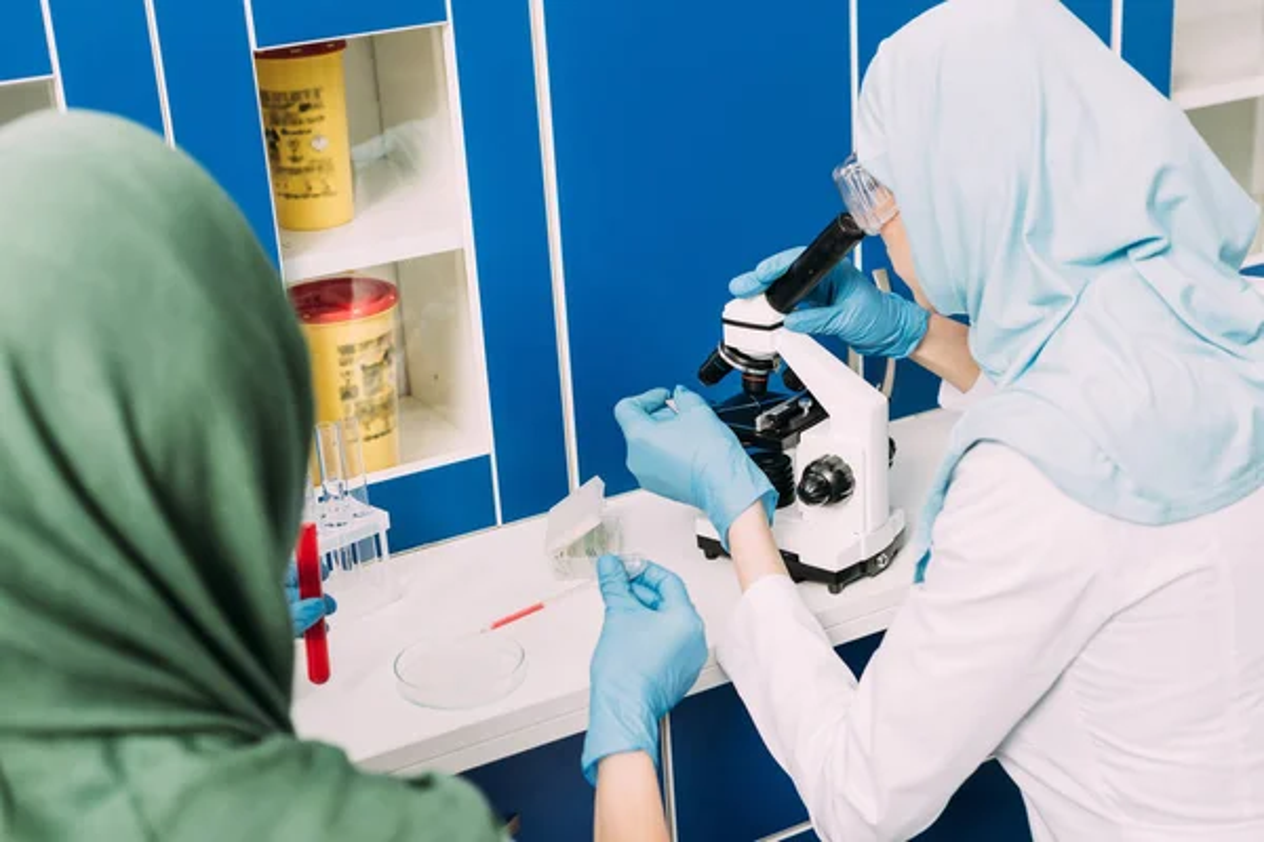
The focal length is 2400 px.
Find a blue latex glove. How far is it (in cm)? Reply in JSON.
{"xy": [639, 659], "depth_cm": 169.1}
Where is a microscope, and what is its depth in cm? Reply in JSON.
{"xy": [807, 428], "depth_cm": 185.9}
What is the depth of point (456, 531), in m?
1.949
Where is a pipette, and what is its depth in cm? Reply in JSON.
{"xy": [538, 607], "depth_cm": 182.9}
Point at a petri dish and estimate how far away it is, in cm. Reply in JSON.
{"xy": [460, 672], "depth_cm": 174.6}
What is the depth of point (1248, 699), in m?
1.568
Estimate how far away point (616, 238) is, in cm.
193.3
